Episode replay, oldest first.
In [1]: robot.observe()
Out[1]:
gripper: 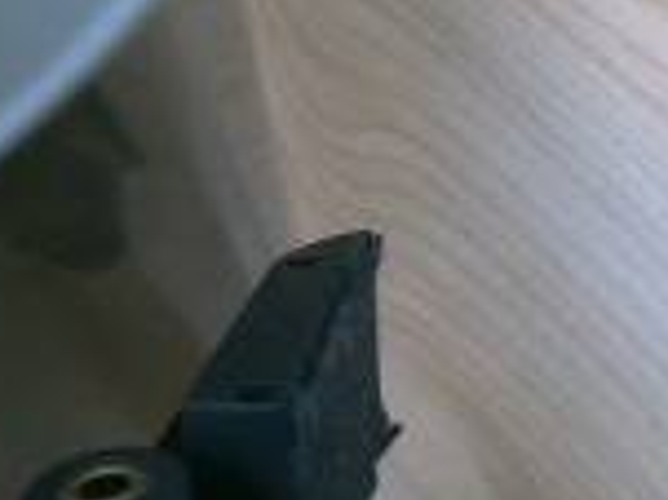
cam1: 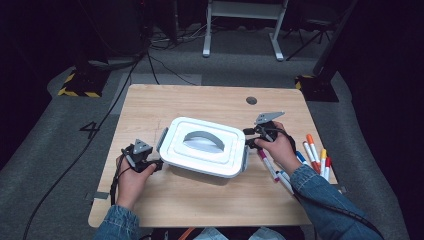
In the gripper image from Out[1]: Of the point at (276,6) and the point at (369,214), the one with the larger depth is the point at (276,6).
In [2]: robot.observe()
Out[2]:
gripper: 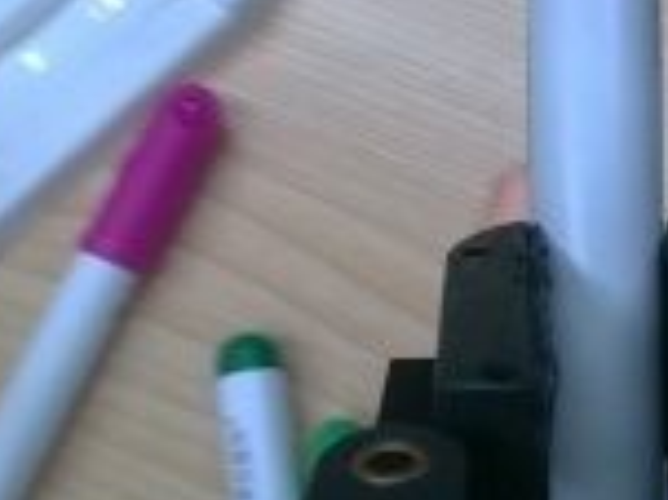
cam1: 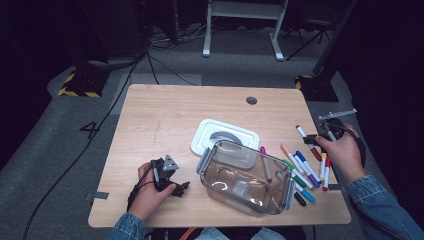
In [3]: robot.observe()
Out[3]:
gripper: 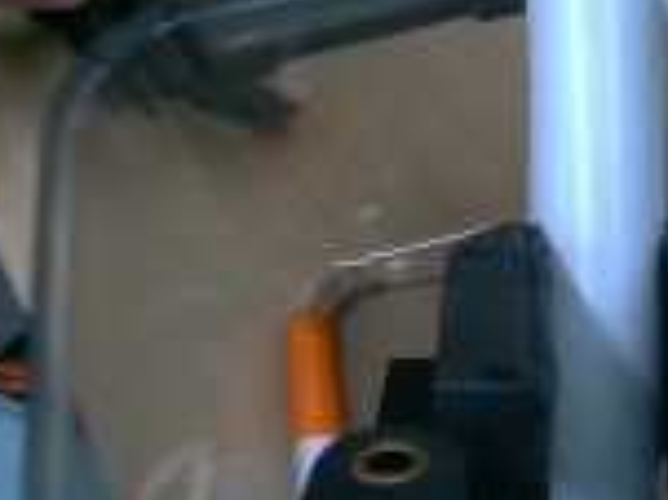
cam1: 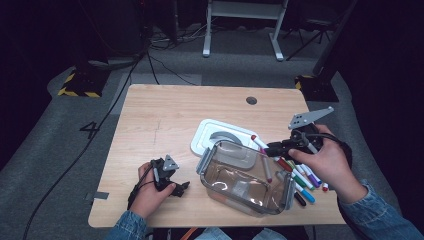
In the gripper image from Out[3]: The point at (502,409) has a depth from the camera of 72 millimetres.
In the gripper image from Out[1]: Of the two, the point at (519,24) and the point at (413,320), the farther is the point at (519,24).
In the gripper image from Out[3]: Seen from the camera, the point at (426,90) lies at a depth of 383 millimetres.
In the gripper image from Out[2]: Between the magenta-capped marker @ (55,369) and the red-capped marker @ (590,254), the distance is 162 millimetres.
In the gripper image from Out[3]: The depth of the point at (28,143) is 429 millimetres.
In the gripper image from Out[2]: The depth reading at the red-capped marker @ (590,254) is 93 millimetres.
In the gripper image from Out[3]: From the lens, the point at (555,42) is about 101 millimetres away.
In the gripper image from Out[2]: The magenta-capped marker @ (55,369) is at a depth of 228 millimetres.
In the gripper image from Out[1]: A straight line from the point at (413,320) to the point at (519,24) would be 77 millimetres long.
